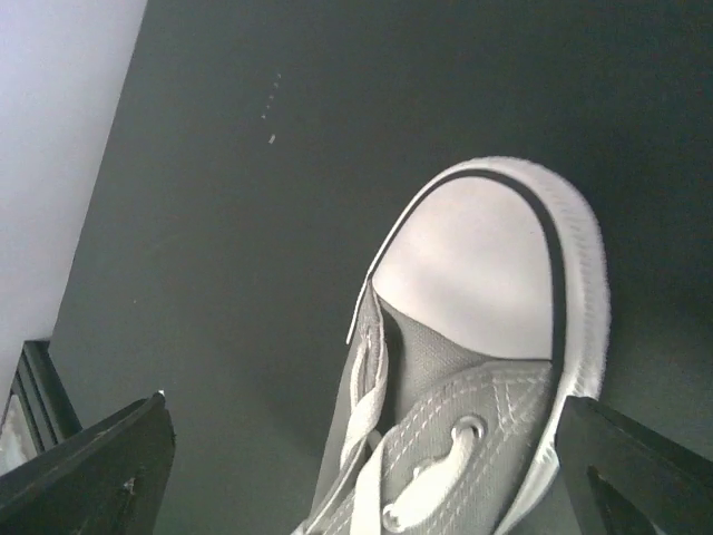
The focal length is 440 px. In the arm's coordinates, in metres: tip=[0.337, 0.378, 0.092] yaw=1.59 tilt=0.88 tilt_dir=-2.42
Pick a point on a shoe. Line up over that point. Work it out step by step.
Shoe: pixel (481, 320)
Going straight down, the gripper lands at: (438, 404)
Offset right in the image ≈ 0.010 m
Offset up in the image ≈ 0.024 m
Image right, in the arm's axes = (cos(yaw), sin(yaw)) = (cos(1.59), sin(1.59)) = (-0.019, 1.000)
Image up, in the arm's axes = (-sin(yaw), cos(yaw)) = (-1.000, -0.019)
Move = offset right · image right + offset up · image up = 0.010 · (-0.019, 1.000) + 0.024 · (-1.000, -0.019) = (-0.024, 0.010) m
Goal = tip + move = (0.337, 0.378) + (-0.024, 0.010) = (0.313, 0.388) m
Distance to move = √((-0.024)² + 0.010²) = 0.026 m
Lined up to begin with (within 0.02 m)? 0.026 ≥ 0.02, so no
